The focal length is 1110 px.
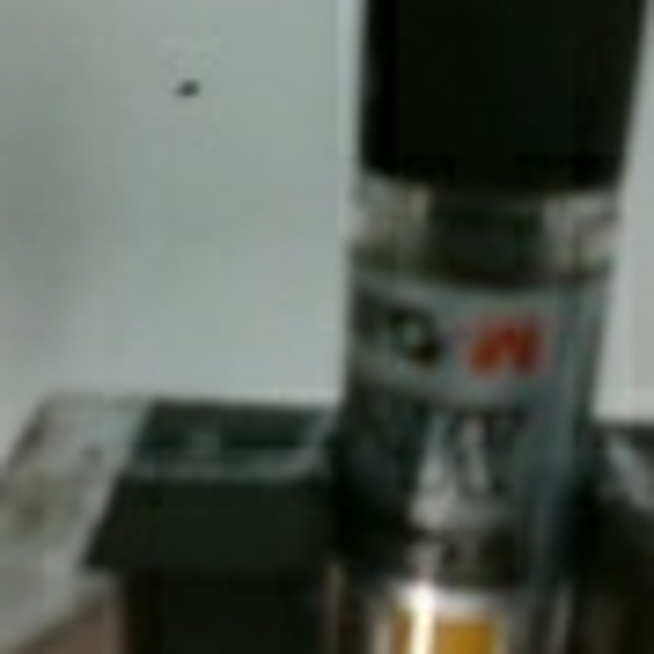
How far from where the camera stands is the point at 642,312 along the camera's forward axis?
19.6 centimetres

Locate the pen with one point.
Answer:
(481, 341)

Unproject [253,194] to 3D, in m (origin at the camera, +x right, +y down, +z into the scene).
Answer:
(-0.012, -0.022, 0.187)

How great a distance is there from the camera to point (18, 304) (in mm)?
195

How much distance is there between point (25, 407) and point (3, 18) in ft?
0.221

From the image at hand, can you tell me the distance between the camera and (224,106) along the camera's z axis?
0.595 feet

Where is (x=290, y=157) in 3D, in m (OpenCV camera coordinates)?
(-0.006, -0.028, 0.185)

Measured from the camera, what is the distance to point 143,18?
0.579 ft

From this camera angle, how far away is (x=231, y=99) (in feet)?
0.594

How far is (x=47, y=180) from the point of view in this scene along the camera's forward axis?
0.186 m

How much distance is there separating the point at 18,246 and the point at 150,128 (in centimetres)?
3.1

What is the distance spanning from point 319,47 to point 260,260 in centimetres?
3.7

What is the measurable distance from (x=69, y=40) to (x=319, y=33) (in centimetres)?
3.9

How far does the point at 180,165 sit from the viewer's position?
0.185 metres

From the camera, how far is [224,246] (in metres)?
0.191
